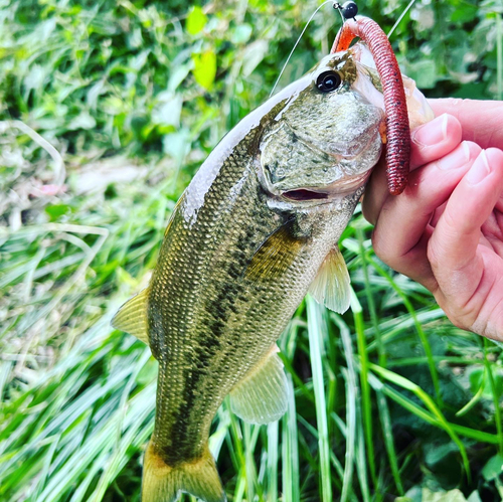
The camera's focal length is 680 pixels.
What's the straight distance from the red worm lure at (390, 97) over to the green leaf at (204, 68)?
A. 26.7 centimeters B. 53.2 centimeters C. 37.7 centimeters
C
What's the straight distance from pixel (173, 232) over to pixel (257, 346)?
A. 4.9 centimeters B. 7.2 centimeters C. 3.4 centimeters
B
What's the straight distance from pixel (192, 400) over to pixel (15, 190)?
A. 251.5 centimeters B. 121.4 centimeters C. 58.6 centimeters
C
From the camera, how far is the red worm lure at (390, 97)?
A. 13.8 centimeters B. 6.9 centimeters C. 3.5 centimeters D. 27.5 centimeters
D
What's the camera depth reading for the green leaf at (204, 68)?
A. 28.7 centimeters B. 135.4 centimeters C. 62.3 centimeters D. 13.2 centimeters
C
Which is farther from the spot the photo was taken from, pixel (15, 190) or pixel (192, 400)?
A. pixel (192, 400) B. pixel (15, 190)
B
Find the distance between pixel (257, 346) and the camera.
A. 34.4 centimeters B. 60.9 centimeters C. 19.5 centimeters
A
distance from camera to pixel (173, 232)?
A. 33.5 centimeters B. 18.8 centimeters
A
